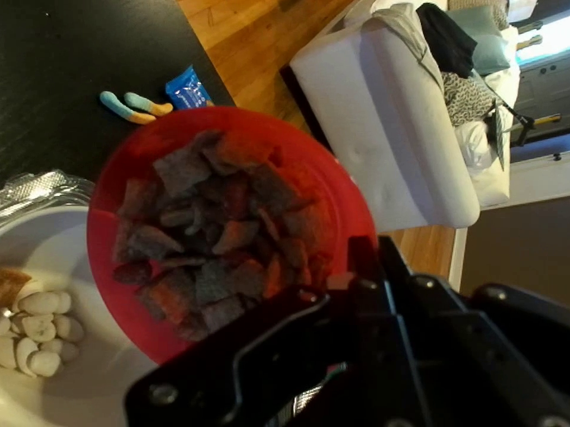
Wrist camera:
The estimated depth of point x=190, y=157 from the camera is 166 mm.
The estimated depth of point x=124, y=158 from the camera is 172 mm.
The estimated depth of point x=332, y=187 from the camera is 163 mm.
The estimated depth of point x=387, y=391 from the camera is 76 mm.
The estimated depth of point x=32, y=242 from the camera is 201 mm.
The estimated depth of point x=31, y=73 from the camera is 338 mm.
